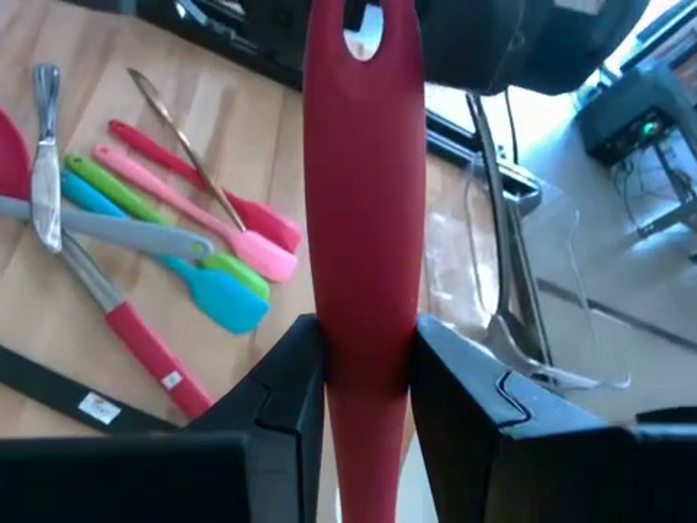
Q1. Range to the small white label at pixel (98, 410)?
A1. Approximately 30.3 centimeters

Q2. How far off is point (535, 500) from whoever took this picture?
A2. Approximately 5.5 centimeters

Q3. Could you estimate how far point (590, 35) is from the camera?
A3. Approximately 13.5 centimeters

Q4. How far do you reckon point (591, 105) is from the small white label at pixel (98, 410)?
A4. Approximately 388.7 centimeters

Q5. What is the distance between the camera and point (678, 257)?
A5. Approximately 319.2 centimeters

